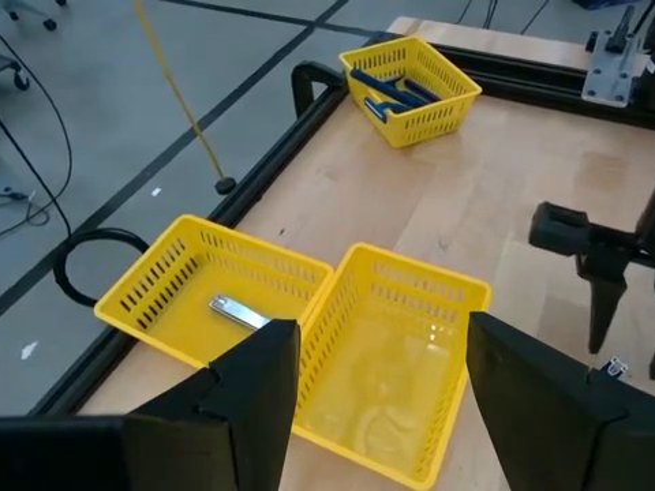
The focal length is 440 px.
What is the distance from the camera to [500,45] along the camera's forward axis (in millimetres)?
629

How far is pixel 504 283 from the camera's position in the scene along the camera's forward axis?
1.254ft

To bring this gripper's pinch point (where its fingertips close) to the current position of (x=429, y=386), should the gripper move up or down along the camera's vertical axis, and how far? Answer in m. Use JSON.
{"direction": "down", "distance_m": 0.085}

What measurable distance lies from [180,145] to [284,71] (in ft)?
2.266

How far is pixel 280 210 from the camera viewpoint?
18.11 inches

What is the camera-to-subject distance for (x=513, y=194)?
44.9cm

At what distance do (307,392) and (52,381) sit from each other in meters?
1.253

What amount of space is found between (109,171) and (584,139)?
6.035ft

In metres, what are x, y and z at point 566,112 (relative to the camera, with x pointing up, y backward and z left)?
(0.162, -0.527, -0.291)

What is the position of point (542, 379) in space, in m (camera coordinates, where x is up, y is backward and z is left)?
(-0.022, -0.071, -0.035)

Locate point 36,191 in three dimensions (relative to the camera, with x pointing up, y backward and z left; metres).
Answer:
(0.221, -1.833, 1.193)

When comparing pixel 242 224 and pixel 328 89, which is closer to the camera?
pixel 242 224

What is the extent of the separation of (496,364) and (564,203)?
1.342 ft

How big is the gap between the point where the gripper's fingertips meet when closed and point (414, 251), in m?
0.311

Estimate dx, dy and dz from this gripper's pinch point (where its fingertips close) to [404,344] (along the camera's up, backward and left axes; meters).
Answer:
(-0.059, -0.241, -0.048)

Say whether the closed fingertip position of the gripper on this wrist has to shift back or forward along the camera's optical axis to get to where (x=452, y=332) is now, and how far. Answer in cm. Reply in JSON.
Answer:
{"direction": "forward", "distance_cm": 24.1}

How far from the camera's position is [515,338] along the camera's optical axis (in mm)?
86

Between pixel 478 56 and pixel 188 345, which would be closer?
pixel 188 345

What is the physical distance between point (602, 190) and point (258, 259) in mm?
352

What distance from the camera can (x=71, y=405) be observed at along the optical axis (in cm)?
33.4

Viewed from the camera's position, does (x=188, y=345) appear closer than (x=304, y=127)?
Yes

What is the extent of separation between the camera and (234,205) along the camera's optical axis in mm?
450

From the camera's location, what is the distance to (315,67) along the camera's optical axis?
569mm

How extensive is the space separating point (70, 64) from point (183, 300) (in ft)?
8.984

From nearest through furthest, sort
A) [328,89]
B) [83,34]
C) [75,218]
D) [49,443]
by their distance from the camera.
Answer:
1. [49,443]
2. [328,89]
3. [75,218]
4. [83,34]

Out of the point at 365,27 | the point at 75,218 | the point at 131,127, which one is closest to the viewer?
the point at 75,218

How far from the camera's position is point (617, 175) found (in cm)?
45.4
